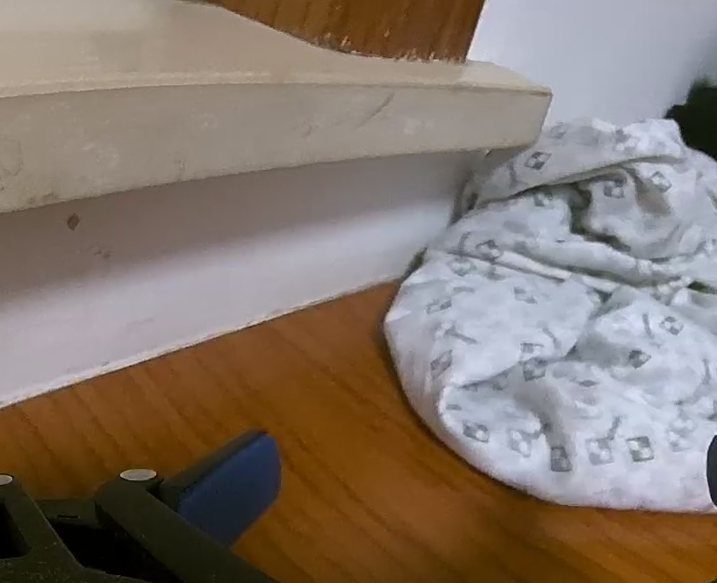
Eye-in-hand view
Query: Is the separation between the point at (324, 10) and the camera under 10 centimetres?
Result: nope
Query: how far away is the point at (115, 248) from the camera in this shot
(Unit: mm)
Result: about 189 millimetres
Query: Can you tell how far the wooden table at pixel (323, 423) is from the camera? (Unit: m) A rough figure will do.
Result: about 0.22 metres
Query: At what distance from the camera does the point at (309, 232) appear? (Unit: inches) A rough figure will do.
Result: about 10 inches
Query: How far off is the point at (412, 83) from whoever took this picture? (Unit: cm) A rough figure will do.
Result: about 20 centimetres
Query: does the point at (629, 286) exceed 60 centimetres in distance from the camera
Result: nope
